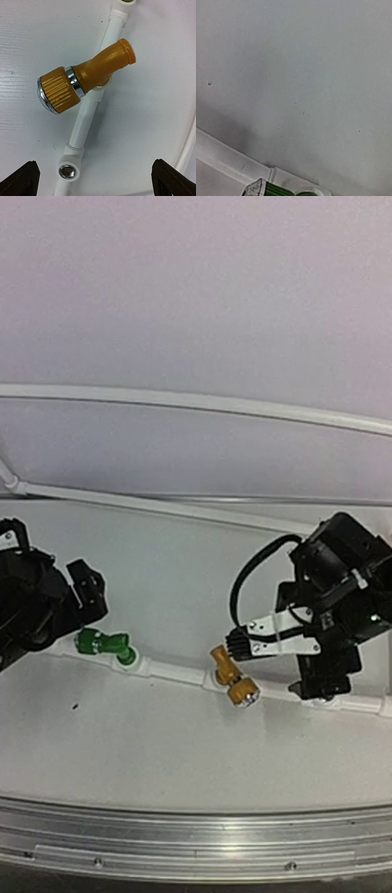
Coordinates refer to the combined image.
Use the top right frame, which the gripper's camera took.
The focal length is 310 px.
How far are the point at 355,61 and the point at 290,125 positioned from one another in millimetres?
136

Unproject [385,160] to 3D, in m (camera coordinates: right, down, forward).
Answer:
(0.112, 0.080, 0.372)

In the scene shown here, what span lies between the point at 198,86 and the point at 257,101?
0.218 feet

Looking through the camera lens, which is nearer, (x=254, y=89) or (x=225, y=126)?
(x=225, y=126)

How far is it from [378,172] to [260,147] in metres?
0.147

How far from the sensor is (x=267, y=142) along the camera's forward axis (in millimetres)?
327

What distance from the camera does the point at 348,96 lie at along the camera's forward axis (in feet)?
1.273

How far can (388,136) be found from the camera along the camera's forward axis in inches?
15.25

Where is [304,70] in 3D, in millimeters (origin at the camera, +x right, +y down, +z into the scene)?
(13, -33, 377)

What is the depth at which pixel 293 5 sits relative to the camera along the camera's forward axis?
409 millimetres

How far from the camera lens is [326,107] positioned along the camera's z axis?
36.9cm

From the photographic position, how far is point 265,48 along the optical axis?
0.367 metres

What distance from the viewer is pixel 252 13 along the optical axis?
37.9 cm

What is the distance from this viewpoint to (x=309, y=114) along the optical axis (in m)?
0.358

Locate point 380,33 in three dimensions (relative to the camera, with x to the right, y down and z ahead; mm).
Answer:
(131, -98, 453)

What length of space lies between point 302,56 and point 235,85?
9.6cm

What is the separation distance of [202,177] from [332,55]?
224mm

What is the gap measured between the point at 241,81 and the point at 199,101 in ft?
0.176

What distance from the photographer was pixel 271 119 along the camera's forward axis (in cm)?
33.8
